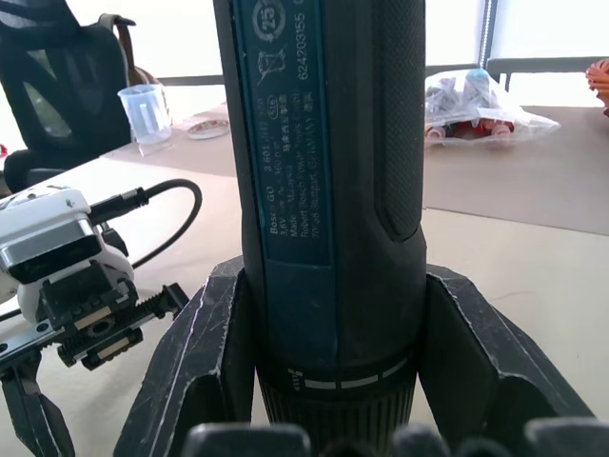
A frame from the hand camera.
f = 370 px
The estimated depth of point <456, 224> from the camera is 352 millimeters.
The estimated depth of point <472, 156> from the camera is 490 millimeters.
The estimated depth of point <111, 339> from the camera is 208 millimeters.
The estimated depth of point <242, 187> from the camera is 68 millimeters.
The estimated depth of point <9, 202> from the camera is 181 millimeters.
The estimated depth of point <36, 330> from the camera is 187 millimeters.
